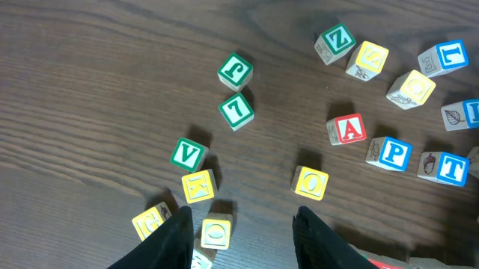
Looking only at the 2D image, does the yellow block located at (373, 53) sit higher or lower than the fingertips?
Higher
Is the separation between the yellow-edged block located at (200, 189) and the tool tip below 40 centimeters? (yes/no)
Yes
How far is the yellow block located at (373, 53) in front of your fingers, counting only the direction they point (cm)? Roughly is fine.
21
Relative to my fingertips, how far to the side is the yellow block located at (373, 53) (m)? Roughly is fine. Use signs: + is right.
0.15
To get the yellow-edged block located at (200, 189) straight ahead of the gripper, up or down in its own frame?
down
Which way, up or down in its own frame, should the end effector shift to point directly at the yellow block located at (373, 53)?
up
